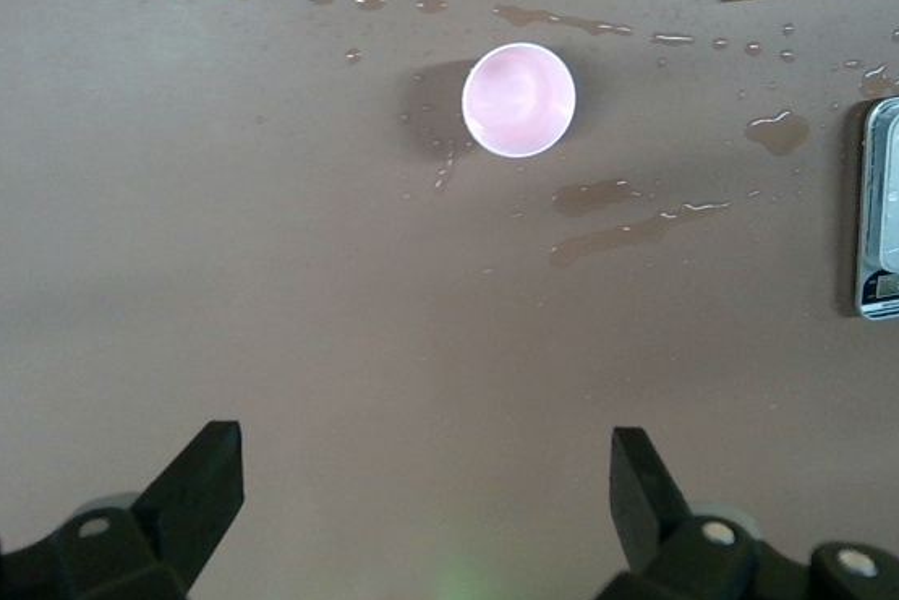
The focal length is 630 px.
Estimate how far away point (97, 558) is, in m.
0.096
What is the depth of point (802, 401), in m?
0.618
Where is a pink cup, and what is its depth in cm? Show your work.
Position in the image: (520, 94)
Edges: (518, 42), (518, 156)
Apparent span = 156 - 42 = 114 px
Physical span ~ 8.7 cm
Depth = focal length * physical span / apparent span = 630 * 8.7 / 114 = 48.1 cm
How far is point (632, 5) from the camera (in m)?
0.496
